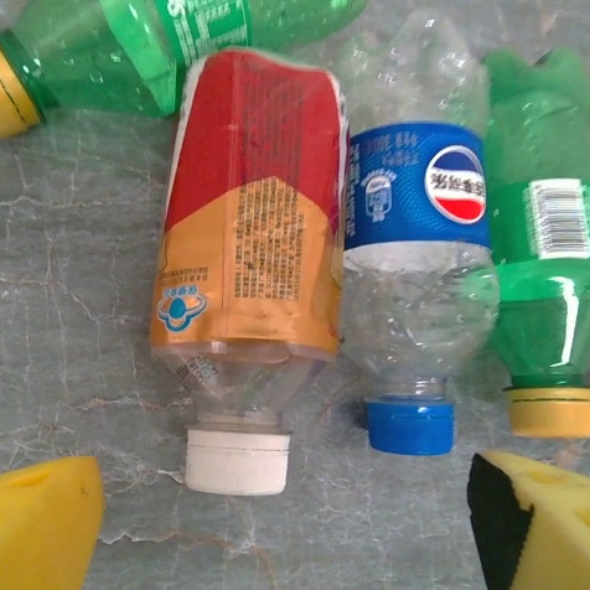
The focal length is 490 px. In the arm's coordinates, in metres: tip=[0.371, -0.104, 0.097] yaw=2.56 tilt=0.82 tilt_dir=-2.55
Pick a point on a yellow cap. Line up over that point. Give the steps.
Yellow cap: at (553, 413)
Going straight down, the gripper lands at: (222, 468)
Gap right in the image ≈ 0.121 m
Gap up in the image ≈ 0.016 m
Image right, in the arm's axes = (cos(yaw), sin(yaw)) = (cos(2.56), sin(2.56)) = (-0.836, 0.549)
Image up, in the arm's axes = (-sin(yaw), cos(yaw)) = (-0.549, -0.836)
Move = gap right × image right + gap up × image up = 0.121 × (-0.836, 0.549) + 0.016 × (-0.549, -0.836) = (-0.110, 0.053) m
New position = tip + move = (0.371, -0.104) + (-0.110, 0.053) = (0.261, -0.051) m
Length of the move = √((-0.110)² + 0.053²) = 0.122 m
Lined up before moving (within 0.02 m)? 0.122 ≥ 0.02, so no
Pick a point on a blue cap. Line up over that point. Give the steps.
Blue cap: at (412, 427)
Going straight down, the gripper lands at: (222, 468)
Gap right in the image ≈ 0.067 m
Gap up in the image ≈ 0.011 m
Image right, in the arm's axes = (cos(yaw), sin(yaw)) = (cos(2.56), sin(2.56)) = (-0.836, 0.549)
Image up, in the arm's axes = (-sin(yaw), cos(yaw)) = (-0.549, -0.836)
Move = gap right × image right + gap up × image up = 0.067 × (-0.836, 0.549) + 0.011 × (-0.549, -0.836) = (-0.062, 0.028) m
New position = tip + move = (0.371, -0.104) + (-0.062, 0.028) = (0.309, -0.076) m
Length of the move = √((-0.062)² + 0.028²) = 0.068 m
Lined up before moving (within 0.02 m)? 0.068 ≥ 0.02, so no
